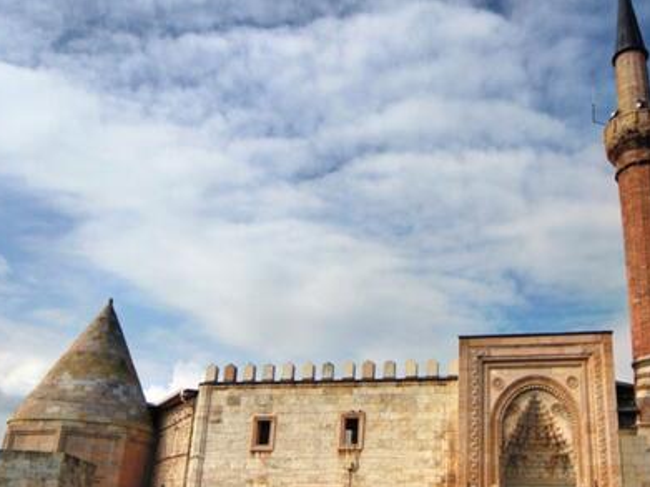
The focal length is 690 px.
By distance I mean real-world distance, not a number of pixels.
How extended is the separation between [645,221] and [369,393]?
8.93m

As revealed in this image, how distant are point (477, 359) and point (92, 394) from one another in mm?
11336

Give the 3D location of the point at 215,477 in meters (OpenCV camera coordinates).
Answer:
(-2.99, 6.45, 19.18)

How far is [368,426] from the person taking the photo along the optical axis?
18.7m

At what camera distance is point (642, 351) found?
1706 centimetres

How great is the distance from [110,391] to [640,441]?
15.0 m

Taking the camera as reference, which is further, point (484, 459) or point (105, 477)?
point (105, 477)

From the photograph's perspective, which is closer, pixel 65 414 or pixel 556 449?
pixel 556 449

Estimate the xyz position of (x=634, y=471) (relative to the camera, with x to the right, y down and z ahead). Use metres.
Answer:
(7.33, 5.41, 15.62)

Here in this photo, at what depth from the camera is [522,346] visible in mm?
17956

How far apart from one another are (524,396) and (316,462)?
19.3ft

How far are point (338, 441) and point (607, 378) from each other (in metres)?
7.34

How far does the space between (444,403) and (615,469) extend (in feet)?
15.3

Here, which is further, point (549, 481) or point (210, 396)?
point (210, 396)

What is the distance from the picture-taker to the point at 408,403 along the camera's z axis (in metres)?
18.7

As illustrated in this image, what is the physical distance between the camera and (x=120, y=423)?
2113 cm

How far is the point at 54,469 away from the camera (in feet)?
56.9

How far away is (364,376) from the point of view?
19.4 m

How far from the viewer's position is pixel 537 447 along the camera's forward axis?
682 inches

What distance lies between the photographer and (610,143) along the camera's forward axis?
1965 cm

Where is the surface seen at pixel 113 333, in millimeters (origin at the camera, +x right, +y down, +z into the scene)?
(-6809, 2939, 23189)
